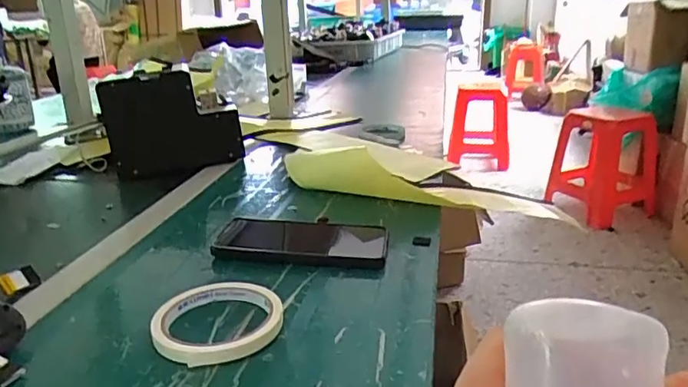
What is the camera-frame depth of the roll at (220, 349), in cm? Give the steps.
Opposite edges: (150, 336), (283, 309)
Real size across the line of sight ~ 10.3 cm
Size in the image = sqrt((283 - 150)**2 + (336 - 309)**2) = 136 px
Focal length ~ 560 px
Distance = focal length * real size / size in the image = 560 * 10.3 / 136 = 42.4 cm
